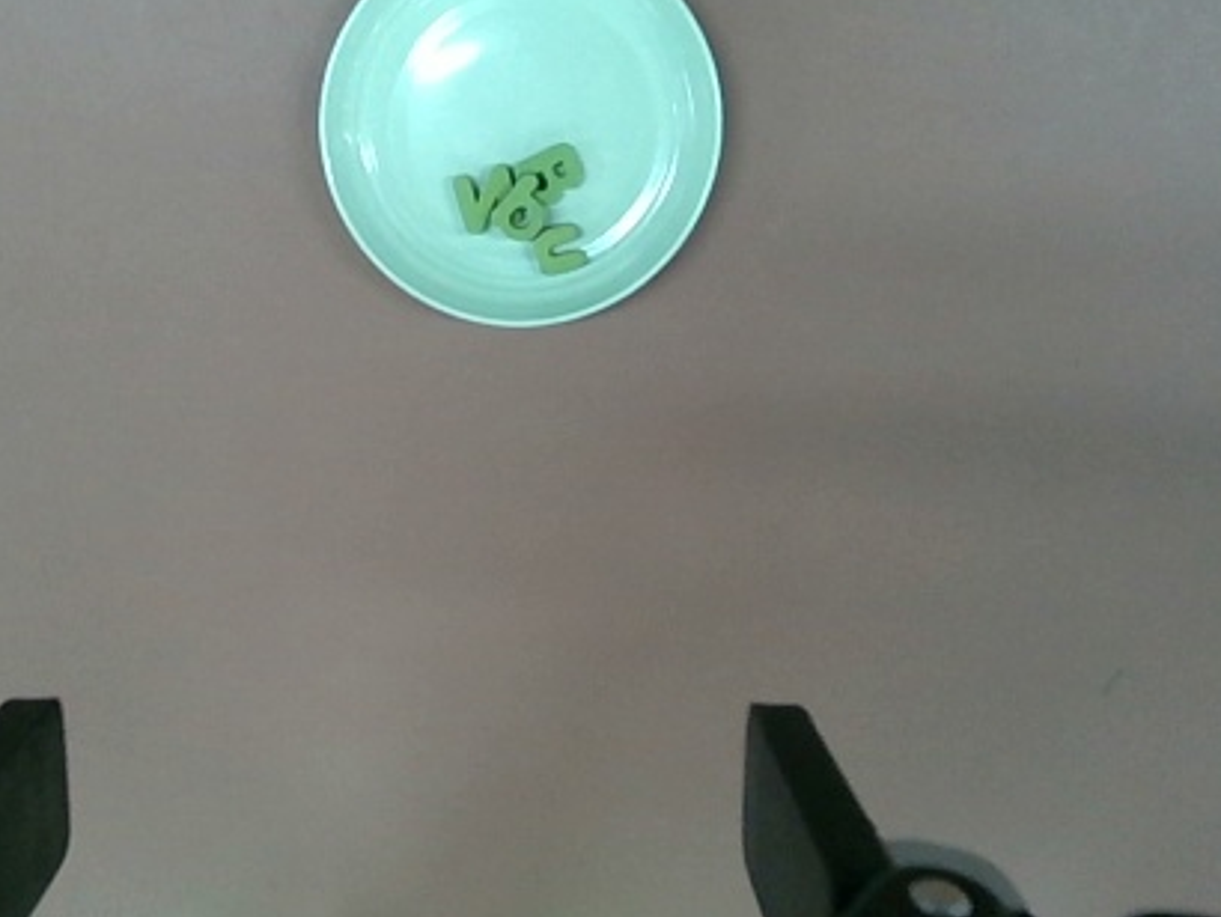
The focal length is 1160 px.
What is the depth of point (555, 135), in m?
0.59
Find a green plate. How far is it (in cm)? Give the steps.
Location: (522, 37)
Edge pixels: (320, 123), (719, 123)
Span in the image = 719 - 320 = 399 px
Real span ~ 19.8 cm
Distance from the camera = focal length * real span / span in the image = 1160 * 19.8 / 399 = 57.6 cm
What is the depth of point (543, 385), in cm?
62.4
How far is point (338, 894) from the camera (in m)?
0.70
